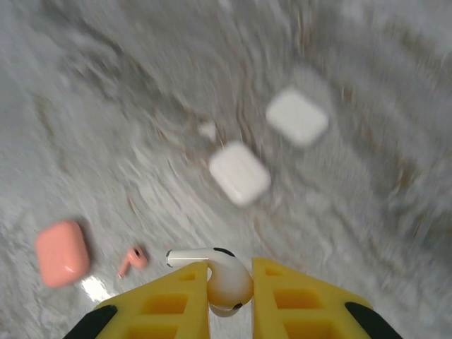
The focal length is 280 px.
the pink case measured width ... 45 millimetres
